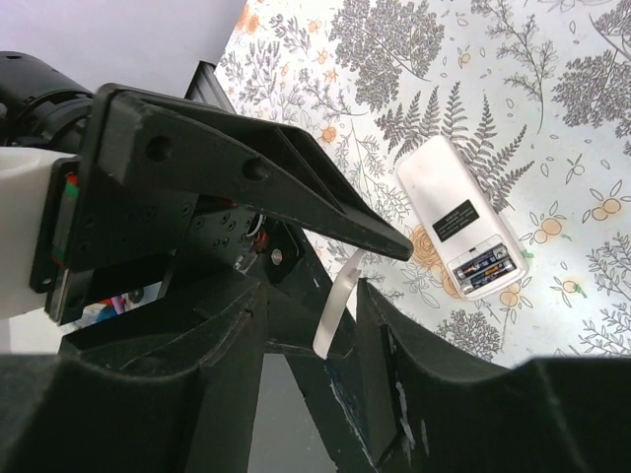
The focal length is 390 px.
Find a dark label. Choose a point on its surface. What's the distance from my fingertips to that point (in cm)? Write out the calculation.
Where the fingertips would meet: at (312, 290), depth ≈ 14.9 cm
Dark label: at (463, 214), depth ≈ 29.9 cm
Forward = object depth - fingertip depth = 29.9 - 14.9 = 15.0 cm
Right of the fingertips ≈ 11.6 cm
Down from the fingertips ≈ -4.0 cm
Total distance = √(forward² + right² + down²) = √(15.0² + 11.6² + (-4.0)²) = 19.4 cm
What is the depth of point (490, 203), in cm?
29.4
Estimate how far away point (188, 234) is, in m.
0.164
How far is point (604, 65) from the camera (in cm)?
25.1
